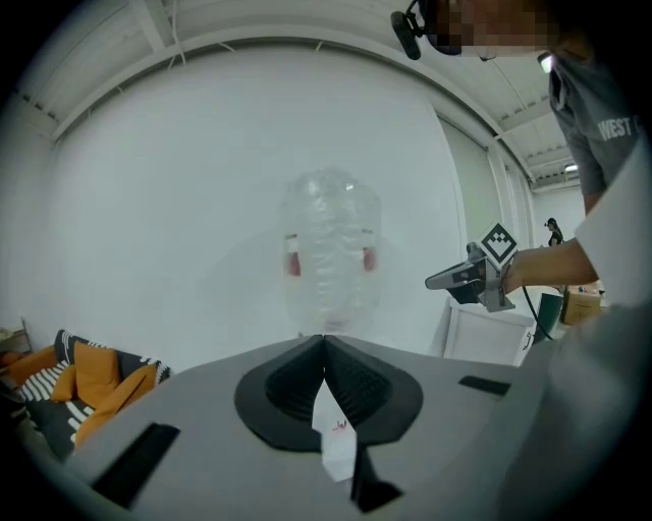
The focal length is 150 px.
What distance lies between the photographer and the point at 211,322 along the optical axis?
489mm

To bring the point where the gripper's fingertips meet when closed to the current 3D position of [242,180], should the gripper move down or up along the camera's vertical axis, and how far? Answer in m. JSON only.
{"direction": "up", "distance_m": 0.357}

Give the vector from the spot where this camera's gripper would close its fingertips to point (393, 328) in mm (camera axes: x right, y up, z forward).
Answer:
(328, -282, 568)

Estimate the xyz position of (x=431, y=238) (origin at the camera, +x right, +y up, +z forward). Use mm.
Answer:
(568, 113, 721)

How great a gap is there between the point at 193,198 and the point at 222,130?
0.330 meters

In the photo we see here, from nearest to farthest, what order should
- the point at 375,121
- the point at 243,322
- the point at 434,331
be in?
the point at 243,322
the point at 375,121
the point at 434,331

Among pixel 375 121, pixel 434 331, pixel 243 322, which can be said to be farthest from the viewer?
pixel 434 331

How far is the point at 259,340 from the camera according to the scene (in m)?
0.542

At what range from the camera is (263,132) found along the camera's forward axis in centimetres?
51.4

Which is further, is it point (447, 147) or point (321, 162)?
point (447, 147)

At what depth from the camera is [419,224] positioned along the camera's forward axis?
2.290ft

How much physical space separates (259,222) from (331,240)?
34.7 cm

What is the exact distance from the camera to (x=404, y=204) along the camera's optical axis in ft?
2.215

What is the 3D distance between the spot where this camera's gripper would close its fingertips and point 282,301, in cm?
49.3

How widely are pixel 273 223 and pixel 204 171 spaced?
0.368 m

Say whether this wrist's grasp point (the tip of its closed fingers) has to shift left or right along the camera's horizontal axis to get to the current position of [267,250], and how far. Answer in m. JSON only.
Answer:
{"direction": "left", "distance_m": 0.218}

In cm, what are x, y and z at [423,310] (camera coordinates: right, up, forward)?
(52.5, -27.4, 71.7)

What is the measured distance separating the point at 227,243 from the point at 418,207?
88.0 centimetres

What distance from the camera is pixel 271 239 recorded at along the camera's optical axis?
54.3 cm

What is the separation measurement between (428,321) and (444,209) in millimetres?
657

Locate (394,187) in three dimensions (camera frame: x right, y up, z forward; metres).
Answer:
(0.335, 0.347, 0.662)

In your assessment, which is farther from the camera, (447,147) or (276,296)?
(447,147)

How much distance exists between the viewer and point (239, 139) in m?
0.493

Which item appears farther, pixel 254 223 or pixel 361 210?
pixel 254 223

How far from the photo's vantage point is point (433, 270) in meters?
0.727

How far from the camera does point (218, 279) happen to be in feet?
1.628

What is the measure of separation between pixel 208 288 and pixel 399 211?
0.877 meters
